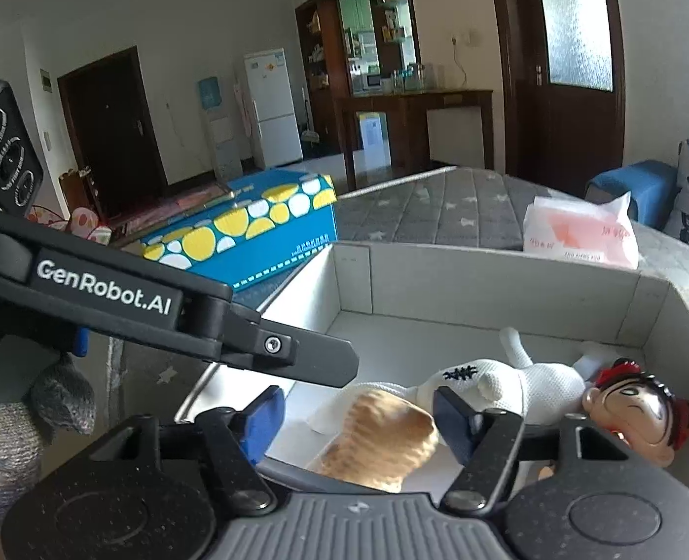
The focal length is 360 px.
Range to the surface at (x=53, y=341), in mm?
94 mm
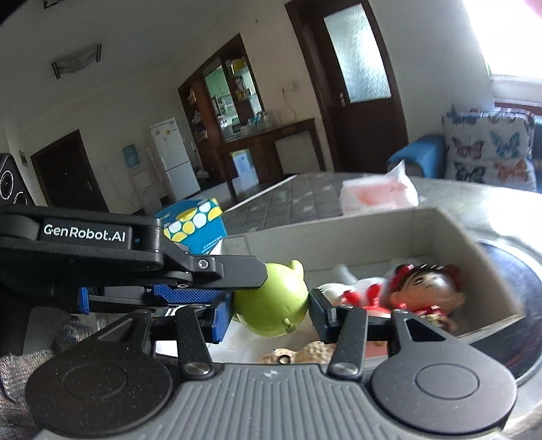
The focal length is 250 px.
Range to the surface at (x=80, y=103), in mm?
3049 mm
